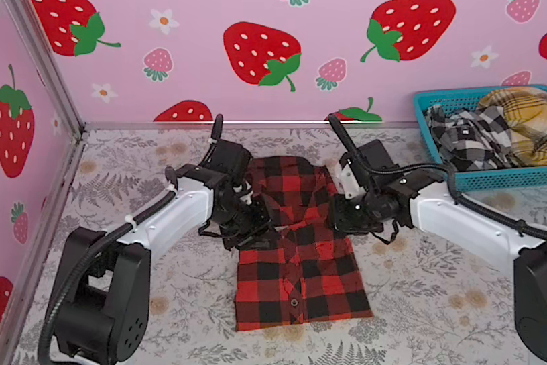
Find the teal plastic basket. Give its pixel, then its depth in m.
(513, 136), 1.102 m
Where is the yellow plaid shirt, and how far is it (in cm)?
(540, 131), 108.7 cm
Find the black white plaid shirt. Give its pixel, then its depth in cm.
(479, 139), 107.6 cm
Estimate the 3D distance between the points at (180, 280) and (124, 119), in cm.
50.2
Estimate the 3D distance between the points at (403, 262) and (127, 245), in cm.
63.2
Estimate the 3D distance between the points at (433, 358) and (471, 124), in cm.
53.1
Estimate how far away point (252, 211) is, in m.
0.844
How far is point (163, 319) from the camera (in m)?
0.923
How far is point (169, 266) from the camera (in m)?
0.989
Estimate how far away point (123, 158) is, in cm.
117.2
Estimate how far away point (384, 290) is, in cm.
95.5
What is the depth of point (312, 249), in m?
0.943
